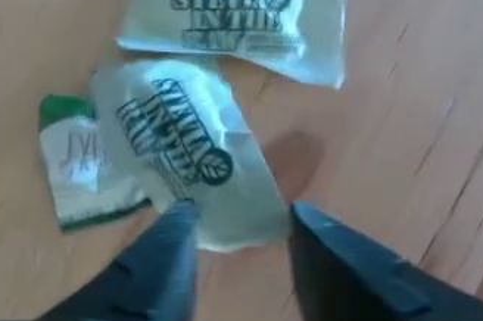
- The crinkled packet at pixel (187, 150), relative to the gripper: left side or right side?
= left
